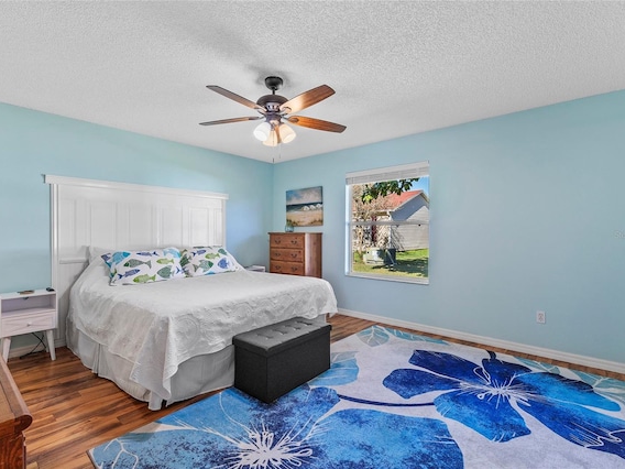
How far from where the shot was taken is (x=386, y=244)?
15.2 ft

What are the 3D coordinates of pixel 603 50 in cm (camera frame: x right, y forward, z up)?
(196, 228, 124)

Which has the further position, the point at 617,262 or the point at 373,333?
the point at 373,333

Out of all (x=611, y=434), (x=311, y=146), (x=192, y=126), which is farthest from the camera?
(x=311, y=146)

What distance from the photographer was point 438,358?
3.19 m

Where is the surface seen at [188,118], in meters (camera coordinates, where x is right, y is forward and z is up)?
(-1.33, 3.46, 1.24)

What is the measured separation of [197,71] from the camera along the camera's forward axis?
246cm

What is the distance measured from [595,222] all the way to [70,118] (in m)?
5.27

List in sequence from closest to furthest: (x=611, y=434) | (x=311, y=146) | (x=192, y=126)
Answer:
(x=611, y=434) < (x=192, y=126) < (x=311, y=146)

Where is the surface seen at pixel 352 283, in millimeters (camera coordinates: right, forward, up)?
(579, 4780, -711)

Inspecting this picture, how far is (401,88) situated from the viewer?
283 cm

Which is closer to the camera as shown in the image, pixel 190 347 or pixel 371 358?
pixel 190 347

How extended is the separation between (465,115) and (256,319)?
2967 mm

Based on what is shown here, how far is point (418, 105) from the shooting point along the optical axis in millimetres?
3203

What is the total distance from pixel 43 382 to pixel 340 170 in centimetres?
407

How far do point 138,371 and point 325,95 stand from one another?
2.22 meters

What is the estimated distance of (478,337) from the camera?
3690 millimetres

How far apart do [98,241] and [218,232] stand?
1.60m

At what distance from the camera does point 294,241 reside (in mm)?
4872

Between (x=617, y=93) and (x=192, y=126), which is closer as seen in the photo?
(x=617, y=93)

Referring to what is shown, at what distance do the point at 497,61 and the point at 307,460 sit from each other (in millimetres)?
2881

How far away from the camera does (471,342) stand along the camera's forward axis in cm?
368

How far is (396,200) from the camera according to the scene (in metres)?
4.49
